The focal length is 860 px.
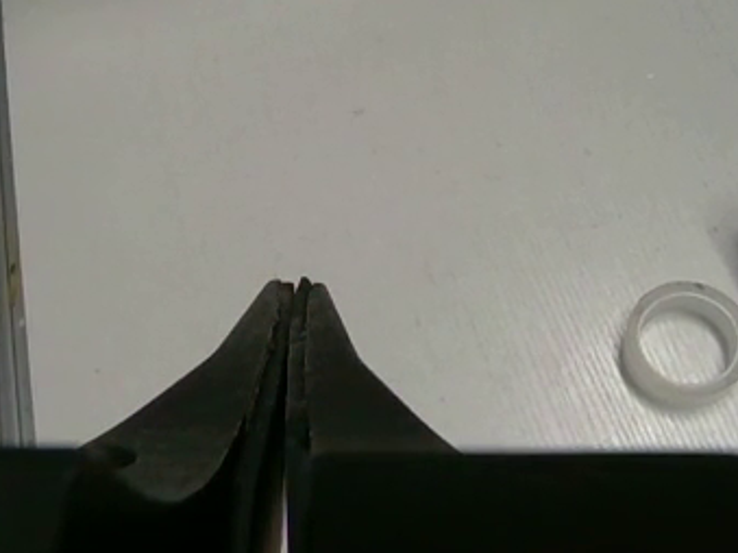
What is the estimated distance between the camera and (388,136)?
0.454 metres

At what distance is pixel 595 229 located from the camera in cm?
41.3

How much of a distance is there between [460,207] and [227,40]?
0.599 ft

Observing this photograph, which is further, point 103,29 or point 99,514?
point 103,29

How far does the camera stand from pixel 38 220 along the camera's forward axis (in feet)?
1.556

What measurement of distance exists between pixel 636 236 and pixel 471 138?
0.097 meters

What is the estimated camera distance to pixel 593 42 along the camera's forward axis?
1.488 ft

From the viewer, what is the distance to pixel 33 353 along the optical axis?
1.450 ft

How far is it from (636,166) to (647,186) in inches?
0.46

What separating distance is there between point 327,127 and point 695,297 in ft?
0.677

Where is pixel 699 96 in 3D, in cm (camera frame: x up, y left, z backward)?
(9.1, -16.7, -43.0)

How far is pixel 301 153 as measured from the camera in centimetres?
45.9

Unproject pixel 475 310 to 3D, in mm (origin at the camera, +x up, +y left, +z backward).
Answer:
(-15, -50, -408)

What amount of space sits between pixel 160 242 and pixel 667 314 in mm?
256

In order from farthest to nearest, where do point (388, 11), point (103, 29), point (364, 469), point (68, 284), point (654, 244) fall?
point (103, 29), point (388, 11), point (68, 284), point (654, 244), point (364, 469)

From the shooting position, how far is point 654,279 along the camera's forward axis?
39.9 centimetres

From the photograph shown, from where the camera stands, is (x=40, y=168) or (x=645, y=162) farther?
(x=40, y=168)

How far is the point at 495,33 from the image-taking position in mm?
467

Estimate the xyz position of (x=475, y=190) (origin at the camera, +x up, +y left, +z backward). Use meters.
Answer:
(0.044, -0.054, -0.433)

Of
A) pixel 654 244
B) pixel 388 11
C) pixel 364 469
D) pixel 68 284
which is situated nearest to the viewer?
pixel 364 469

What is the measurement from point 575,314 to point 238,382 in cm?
32.0

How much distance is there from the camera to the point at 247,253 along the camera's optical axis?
0.442m

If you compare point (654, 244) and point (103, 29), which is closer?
point (654, 244)
